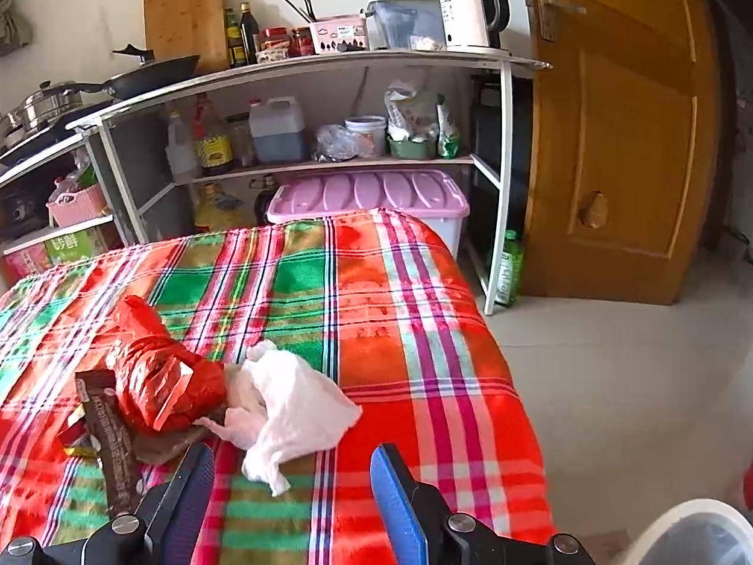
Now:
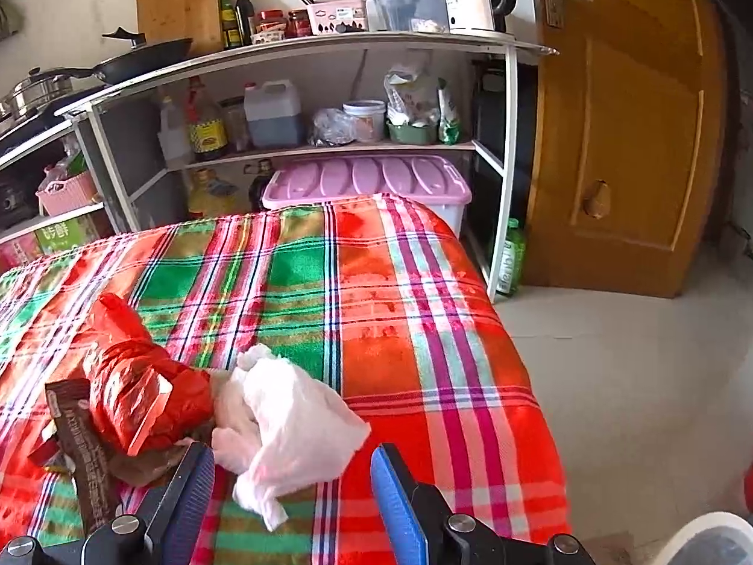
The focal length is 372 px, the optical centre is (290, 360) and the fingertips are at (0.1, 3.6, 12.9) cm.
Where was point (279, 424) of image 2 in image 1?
[283, 401]
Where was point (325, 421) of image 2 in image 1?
[323, 403]
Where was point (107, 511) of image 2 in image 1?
[129, 484]
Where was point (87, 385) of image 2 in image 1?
[112, 375]
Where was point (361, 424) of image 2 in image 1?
[354, 406]
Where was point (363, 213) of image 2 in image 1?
[361, 226]
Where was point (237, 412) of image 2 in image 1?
[247, 396]
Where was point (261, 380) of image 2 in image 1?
[268, 368]
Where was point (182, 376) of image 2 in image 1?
[199, 365]
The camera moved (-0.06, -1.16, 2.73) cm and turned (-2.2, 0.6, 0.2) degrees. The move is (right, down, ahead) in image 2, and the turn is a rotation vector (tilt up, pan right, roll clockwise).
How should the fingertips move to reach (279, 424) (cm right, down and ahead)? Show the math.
In image 1: (283, 401)
Lens distortion: small
Corrected for the turn = (283, 401) rotated by (2.2, -0.6, -0.2) degrees = (279, 387)
Parallax in y = 387 - 424 = -37 px
Pixels from centre = 387 - 360 = 27 px
Depth = (focal length * move down - pixels from centre * move ahead) / parallax = (372 * (-1.16) - 27 * 2.73) / (-37) = (-431.52 - 73.71) / (-37) = -505.23 / (-37) = 13.7 cm
Right of the camera = (x - centre x) * depth / focal length = (279 - 290) * 13.7 / 372 = -0.4 cm
Down from the camera = (y - centre y) * depth / focal length = (424 - 360) * 13.7 / 372 = 2.4 cm
From the fingertips = (right, down, depth) - fingertips = (-0.4, 2.4, 13.7) - (0.1, 3.6, 12.9) = (-0.5, -1.2, 0.8) cm
Would the fingertips close on that exact spot? maybe
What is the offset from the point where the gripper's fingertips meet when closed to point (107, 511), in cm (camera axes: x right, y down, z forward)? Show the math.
In image 1: (129, 484)
Lens distortion: too large to triangulate
Depth: about 14.6 cm
Right of the camera: about -8.4 cm
Down from the camera: about 7.0 cm
From the fingertips = (right, down, depth) - fingertips = (-8.4, 7.0, 14.6) - (0.1, 3.6, 12.9) = (-8.5, 3.4, 1.7) cm
Would the fingertips close on that exact spot? no
